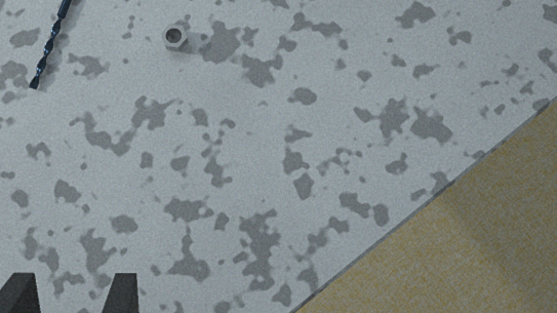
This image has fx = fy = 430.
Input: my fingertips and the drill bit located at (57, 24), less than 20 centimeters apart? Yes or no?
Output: yes
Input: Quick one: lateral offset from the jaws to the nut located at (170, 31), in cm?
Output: Roughly 1.6 centimeters to the right for the nut located at (170, 31).
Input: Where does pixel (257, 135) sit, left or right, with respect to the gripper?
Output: Right!
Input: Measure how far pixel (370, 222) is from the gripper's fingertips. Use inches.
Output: roughly 4.3 inches
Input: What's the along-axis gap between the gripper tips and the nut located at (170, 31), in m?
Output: That'd be 0.093 meters.
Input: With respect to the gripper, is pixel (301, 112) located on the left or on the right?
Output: I'd say right.
